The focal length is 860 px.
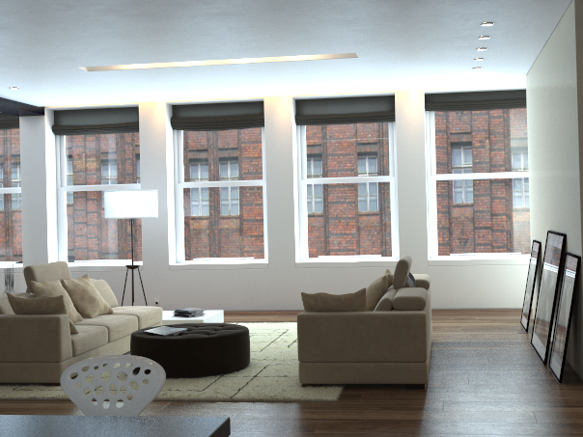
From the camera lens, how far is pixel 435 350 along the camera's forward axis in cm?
832

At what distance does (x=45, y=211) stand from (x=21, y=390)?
607 cm

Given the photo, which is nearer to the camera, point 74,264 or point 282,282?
point 282,282

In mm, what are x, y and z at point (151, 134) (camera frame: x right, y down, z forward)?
(-2015, -1208, 12357)

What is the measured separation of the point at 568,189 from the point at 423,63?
9.25 feet

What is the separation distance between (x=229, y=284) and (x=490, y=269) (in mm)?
3648

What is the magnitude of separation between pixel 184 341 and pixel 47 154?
6.44m

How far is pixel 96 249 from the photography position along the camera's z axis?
42.3ft

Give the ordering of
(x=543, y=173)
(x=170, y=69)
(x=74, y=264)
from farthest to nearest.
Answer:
(x=74, y=264)
(x=170, y=69)
(x=543, y=173)

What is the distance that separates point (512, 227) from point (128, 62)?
5809mm

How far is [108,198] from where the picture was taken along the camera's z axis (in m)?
11.2

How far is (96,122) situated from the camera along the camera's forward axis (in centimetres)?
1279

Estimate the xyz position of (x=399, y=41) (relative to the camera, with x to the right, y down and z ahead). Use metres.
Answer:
(1.03, -1.70, 8.17)

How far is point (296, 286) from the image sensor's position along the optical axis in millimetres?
12009

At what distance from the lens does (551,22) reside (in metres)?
7.43

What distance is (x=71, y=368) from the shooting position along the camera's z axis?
3.46 meters

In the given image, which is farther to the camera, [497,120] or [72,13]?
[497,120]

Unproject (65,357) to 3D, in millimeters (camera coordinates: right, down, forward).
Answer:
(-1860, 1143, 7139)

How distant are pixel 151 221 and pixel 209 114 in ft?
5.81

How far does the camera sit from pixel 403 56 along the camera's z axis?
8.95 meters

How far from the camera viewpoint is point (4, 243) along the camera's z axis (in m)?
13.1

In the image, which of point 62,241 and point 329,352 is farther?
point 62,241

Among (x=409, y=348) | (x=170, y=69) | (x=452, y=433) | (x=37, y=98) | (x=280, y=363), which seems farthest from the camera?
(x=37, y=98)
